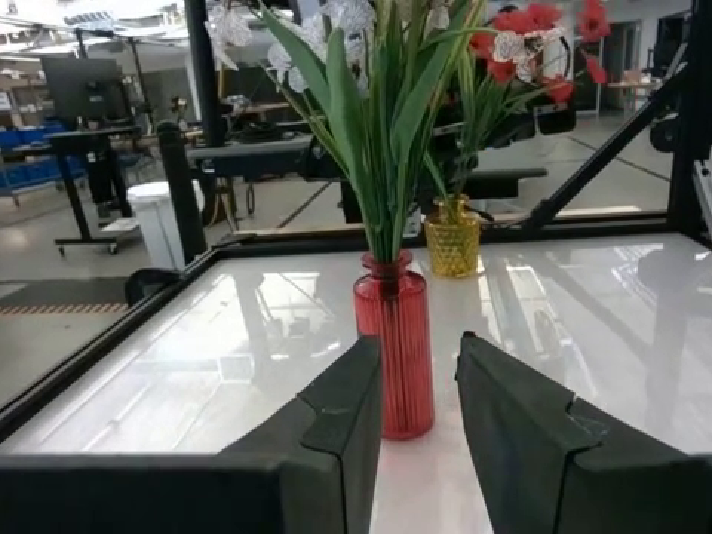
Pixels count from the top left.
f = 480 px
the textured golden-yellow vase @ x=453, y=246_width: 6.8 cm
the textured golden-yellow vase @ x=453, y=246 longest visible dimension: 10.4 cm
